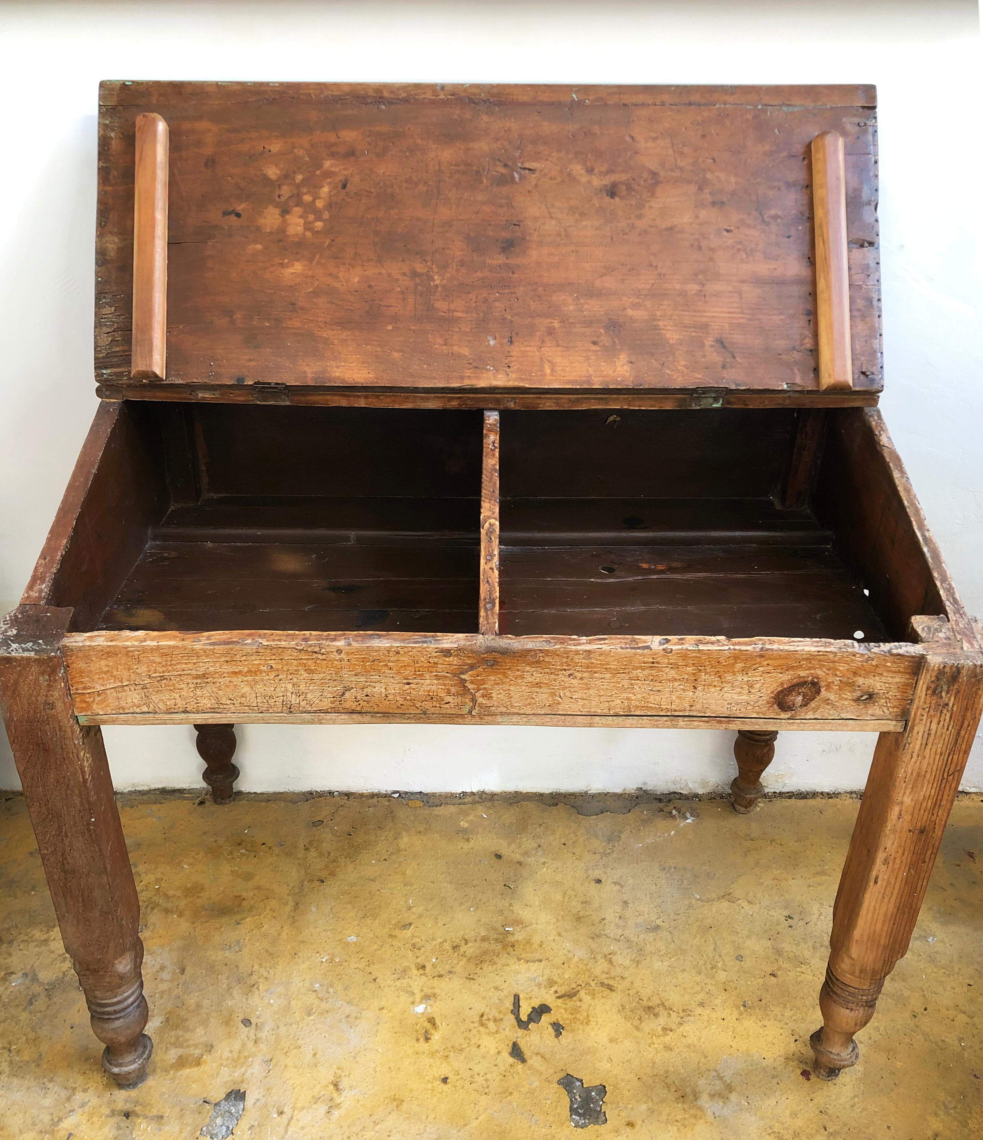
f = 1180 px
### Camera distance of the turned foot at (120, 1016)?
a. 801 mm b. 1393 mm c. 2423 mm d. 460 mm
b.

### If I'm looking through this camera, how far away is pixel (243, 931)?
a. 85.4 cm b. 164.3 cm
b.

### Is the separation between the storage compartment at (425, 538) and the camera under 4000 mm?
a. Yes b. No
a.

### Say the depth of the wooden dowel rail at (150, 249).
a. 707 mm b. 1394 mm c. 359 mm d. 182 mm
b.

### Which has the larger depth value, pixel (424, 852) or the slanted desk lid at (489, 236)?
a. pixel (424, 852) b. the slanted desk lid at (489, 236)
a.

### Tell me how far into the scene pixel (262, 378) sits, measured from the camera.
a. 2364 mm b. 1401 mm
b.

